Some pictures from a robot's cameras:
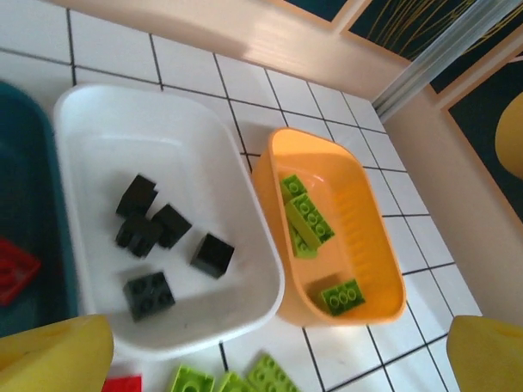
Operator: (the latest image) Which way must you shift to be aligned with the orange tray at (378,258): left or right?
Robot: Right
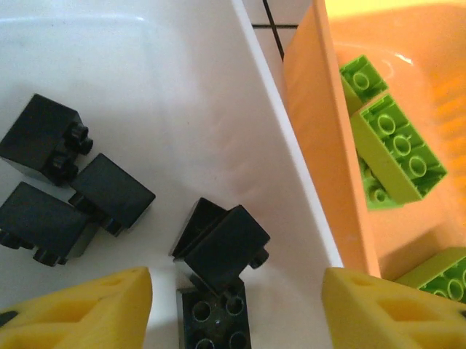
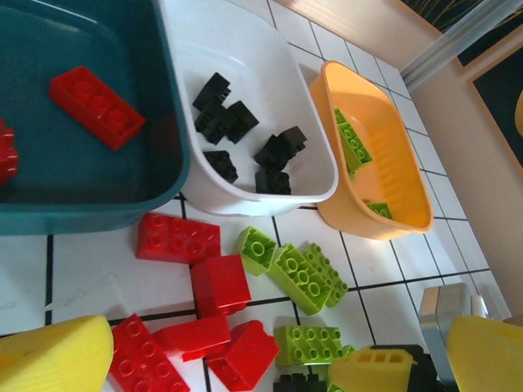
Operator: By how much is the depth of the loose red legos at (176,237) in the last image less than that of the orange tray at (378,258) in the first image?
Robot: 6.5in
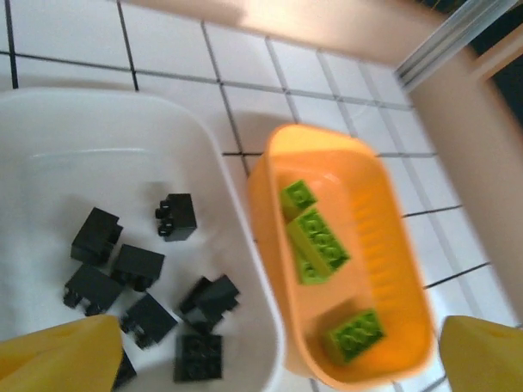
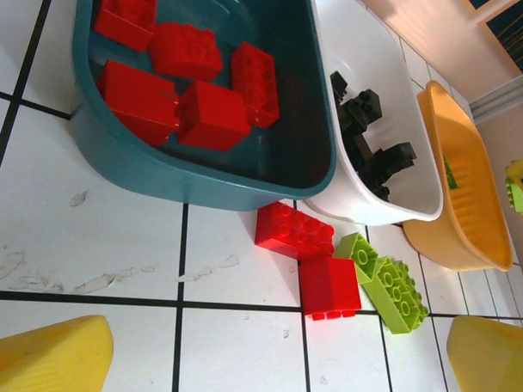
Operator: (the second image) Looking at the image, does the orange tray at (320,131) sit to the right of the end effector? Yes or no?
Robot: Yes
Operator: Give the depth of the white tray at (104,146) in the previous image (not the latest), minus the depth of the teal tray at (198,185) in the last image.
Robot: 4.5in
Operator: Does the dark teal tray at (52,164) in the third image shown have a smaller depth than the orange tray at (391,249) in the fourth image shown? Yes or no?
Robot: Yes
